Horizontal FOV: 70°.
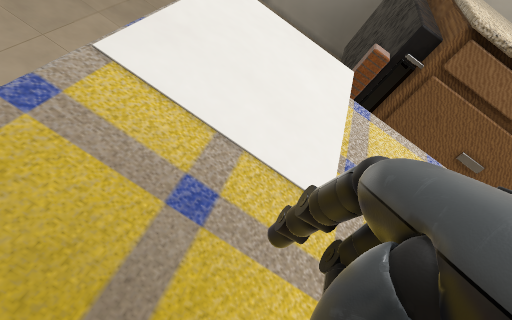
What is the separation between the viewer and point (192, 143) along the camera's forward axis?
0.357 metres

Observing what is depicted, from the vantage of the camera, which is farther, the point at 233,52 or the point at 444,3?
the point at 444,3

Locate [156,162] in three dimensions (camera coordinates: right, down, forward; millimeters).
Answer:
(-86, 2, 318)

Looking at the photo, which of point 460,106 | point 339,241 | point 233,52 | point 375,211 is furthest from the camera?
point 460,106

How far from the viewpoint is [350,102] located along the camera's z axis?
2.031ft

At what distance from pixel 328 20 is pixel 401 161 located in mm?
3055

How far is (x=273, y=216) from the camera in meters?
0.351

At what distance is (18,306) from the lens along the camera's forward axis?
20.3 centimetres

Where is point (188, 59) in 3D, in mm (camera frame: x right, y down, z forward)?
(-81, -120, 441)

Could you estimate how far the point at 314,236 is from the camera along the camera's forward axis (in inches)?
14.29

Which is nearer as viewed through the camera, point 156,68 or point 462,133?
point 156,68

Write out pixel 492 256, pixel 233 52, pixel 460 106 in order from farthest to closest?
pixel 460 106, pixel 233 52, pixel 492 256

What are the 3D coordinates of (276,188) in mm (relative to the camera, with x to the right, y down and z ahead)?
(21, 29, 379)

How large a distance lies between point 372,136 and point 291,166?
0.738 feet

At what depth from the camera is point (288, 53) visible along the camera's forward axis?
0.607 meters

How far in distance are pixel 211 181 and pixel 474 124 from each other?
144.7cm

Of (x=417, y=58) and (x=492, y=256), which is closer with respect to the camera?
(x=492, y=256)

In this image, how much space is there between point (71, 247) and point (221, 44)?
0.353 metres

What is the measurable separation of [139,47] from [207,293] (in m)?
0.277

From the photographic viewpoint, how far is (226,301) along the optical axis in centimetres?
27.0

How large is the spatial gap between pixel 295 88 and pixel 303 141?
0.377ft

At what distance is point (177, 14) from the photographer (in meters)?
0.496

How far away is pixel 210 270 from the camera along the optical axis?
279 mm
